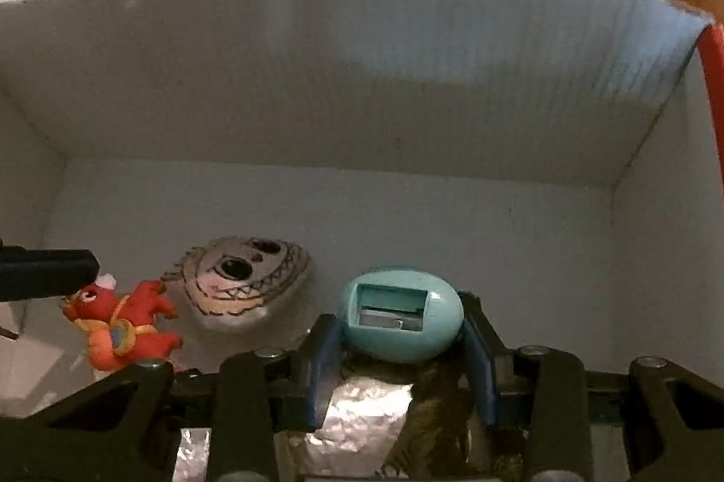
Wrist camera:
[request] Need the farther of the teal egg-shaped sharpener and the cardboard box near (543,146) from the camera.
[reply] cardboard box
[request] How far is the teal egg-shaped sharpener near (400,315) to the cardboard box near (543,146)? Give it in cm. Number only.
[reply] 9.8
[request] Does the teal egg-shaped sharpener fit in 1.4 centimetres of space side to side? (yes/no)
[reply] No
